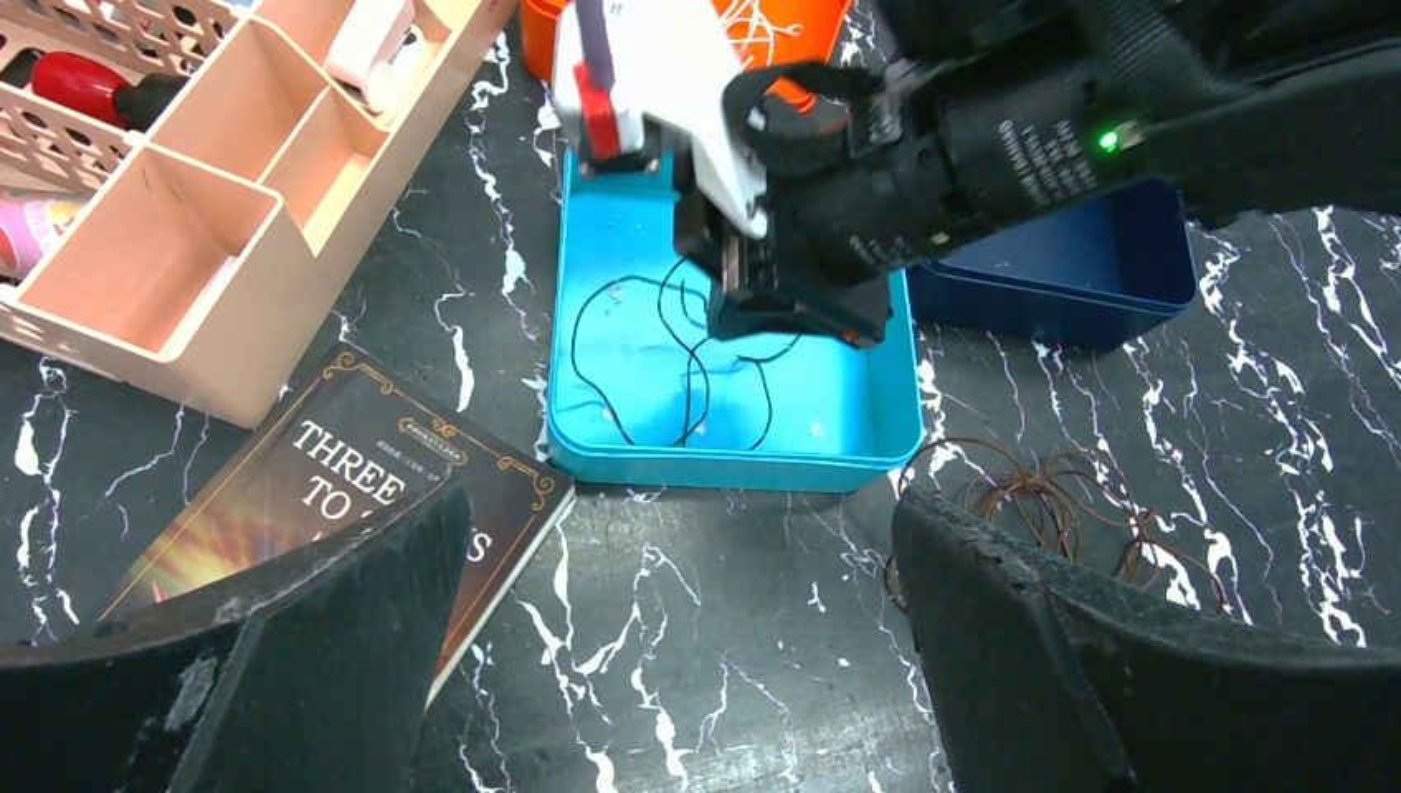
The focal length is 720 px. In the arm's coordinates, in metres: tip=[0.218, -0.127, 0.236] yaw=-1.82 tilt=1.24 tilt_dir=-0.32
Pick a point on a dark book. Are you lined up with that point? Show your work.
Dark book: at (331, 479)
Going straight down, the gripper lands at: (592, 590)
Gap right in the image: about -0.127 m
Gap up in the image: about 0.047 m
Image right, in the arm's axes = (cos(yaw), sin(yaw)) = (cos(-1.82), sin(-1.82)) = (-0.247, -0.969)
Image up, in the arm's axes = (-sin(yaw), cos(yaw)) = (0.969, -0.247)
Move = gap right * image right + gap up * image up = -0.127 * (-0.247, -0.969) + 0.047 * (0.969, -0.247) = (0.077, 0.111) m
New position = tip + move = (0.218, -0.127) + (0.077, 0.111) = (0.295, -0.016) m
Length of the move = sqrt(0.077^2 + 0.111^2) = 0.135 m
Lined up (within 0.02 m)? 0.135 >= 0.02, so no
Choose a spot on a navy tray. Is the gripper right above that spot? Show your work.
Navy tray: at (1074, 265)
Going straight down, the gripper lands at: (592, 590)
Gap right in the image: about 0.313 m
Gap up in the image: about 0.218 m
Image right, in the arm's axes = (cos(yaw), sin(yaw)) = (cos(-1.82), sin(-1.82)) = (-0.247, -0.969)
Image up, in the arm's axes = (-sin(yaw), cos(yaw)) = (0.969, -0.247)
Move = gap right * image right + gap up * image up = 0.313 * (-0.247, -0.969) + 0.218 * (0.969, -0.247) = (0.134, -0.357) m
New position = tip + move = (0.218, -0.127) + (0.134, -0.357) = (0.352, -0.484) m
Length of the move = sqrt(0.134^2 + (-0.357)^2) = 0.381 m
Lined up (within 0.02 m)? 0.381 >= 0.02, so no
